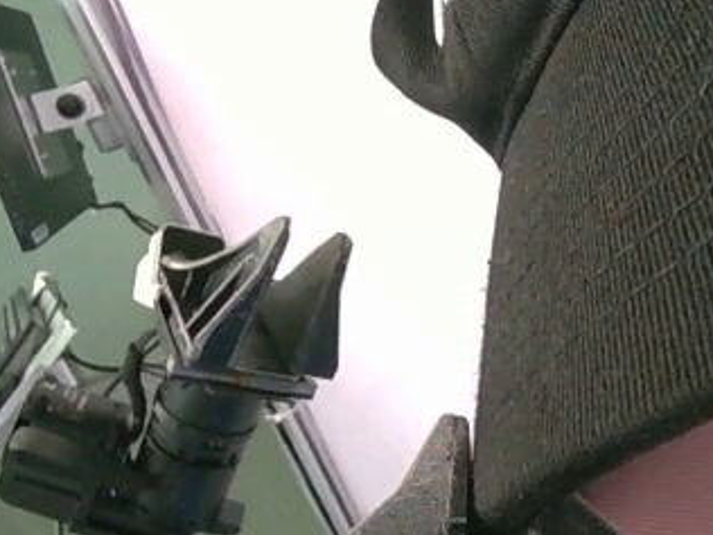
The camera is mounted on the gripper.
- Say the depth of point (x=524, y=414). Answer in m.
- Point (x=524, y=414) sits about 0.104 m away.
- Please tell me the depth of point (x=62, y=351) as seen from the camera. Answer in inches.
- 31.1 in.
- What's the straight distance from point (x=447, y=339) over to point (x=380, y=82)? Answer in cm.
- Roughly 23.6 cm in a straight line.
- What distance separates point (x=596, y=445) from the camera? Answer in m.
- 0.089 m from the camera.
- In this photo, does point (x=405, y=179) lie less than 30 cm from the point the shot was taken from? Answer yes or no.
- no
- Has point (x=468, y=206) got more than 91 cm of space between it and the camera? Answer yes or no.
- no
